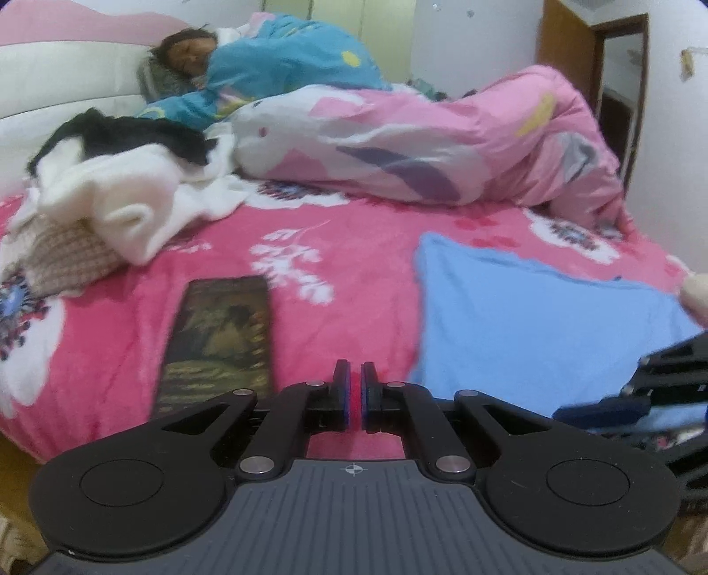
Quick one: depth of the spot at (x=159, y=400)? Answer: 15.4 cm
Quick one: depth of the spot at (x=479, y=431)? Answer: 7.5 cm
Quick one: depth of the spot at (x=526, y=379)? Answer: 20.5 cm
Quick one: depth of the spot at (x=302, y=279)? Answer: 28.8 cm
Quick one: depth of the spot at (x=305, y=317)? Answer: 24.0 cm
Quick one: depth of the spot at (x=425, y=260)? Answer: 33.1 cm
